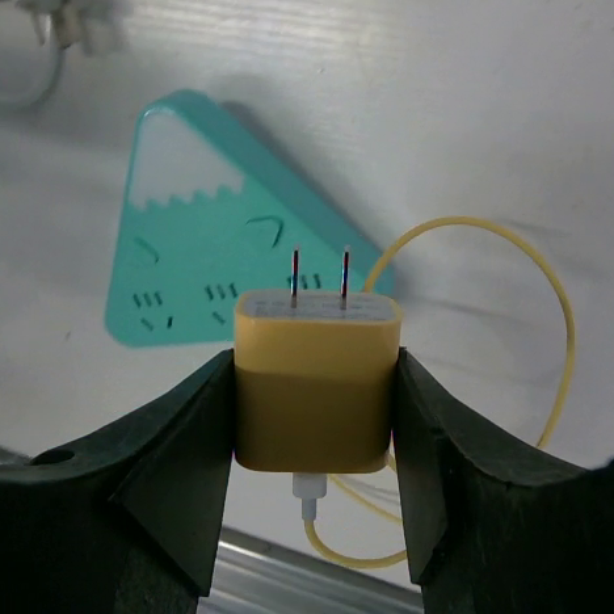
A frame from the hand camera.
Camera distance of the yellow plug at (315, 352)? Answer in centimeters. 12.6
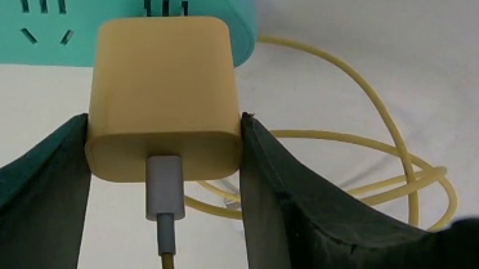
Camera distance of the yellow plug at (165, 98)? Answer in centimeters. 13.5
